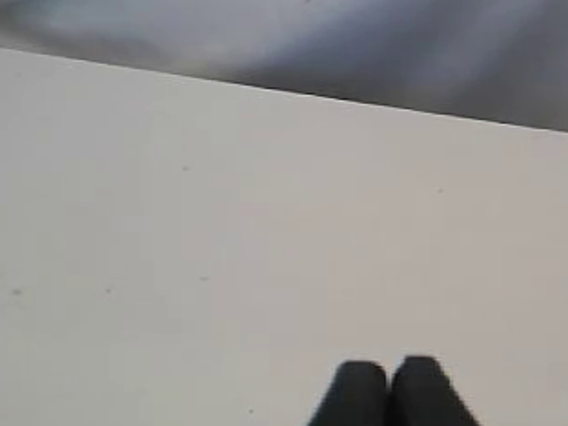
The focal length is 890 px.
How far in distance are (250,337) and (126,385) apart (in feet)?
0.212

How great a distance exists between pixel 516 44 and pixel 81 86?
416 millimetres

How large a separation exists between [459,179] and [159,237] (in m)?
0.214

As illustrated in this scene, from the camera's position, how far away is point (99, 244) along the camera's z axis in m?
0.498

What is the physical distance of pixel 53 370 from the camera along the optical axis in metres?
0.409

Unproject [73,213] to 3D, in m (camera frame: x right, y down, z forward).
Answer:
(-0.117, 0.001, 0.523)

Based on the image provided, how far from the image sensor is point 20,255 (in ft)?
1.581

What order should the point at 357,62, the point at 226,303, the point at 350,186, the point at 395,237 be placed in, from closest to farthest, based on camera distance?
1. the point at 226,303
2. the point at 395,237
3. the point at 350,186
4. the point at 357,62

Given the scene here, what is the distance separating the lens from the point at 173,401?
0.397 meters

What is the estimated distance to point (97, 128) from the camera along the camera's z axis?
0.617m

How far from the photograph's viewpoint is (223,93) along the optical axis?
2.261ft

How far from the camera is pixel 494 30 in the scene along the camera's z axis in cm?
84.3

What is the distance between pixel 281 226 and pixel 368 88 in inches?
14.80

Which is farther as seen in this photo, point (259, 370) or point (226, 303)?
point (226, 303)

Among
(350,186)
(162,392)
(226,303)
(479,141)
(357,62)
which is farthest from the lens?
(357,62)

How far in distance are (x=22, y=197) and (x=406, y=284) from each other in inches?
8.82

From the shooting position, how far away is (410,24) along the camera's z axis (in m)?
0.839

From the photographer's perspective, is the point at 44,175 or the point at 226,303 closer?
the point at 226,303

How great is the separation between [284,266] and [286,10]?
41.1 cm

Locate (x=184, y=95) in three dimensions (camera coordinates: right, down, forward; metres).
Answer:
(-0.073, -0.087, 0.679)

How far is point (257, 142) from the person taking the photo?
0.622 metres

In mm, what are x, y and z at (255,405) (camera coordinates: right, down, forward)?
(-12, 85, 398)

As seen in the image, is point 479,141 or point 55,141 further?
point 479,141
